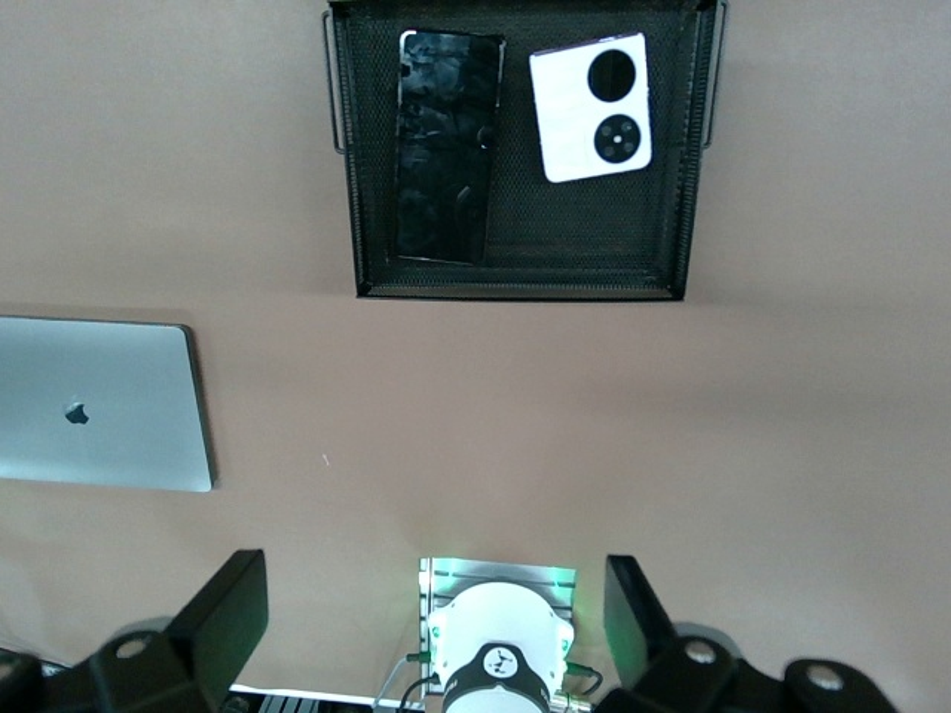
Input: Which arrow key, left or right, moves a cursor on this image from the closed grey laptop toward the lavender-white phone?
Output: right
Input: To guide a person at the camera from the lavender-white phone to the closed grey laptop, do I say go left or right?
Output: left
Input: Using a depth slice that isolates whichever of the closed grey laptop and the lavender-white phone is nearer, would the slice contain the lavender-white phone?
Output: yes
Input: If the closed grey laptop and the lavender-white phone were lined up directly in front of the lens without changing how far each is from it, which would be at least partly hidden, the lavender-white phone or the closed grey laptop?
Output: the closed grey laptop
